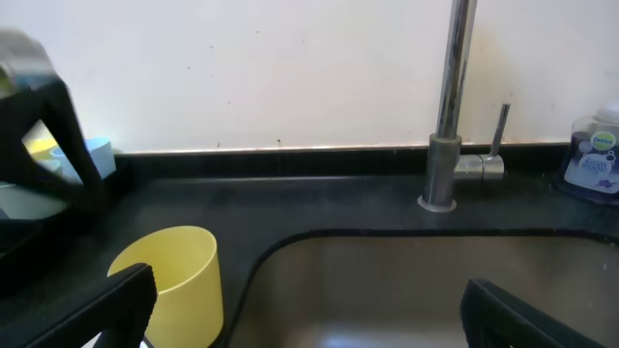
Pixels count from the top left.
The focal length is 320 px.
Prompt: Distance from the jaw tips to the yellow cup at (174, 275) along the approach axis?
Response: 10 cm forward.

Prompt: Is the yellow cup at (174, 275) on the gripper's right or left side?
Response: Hmm, left.

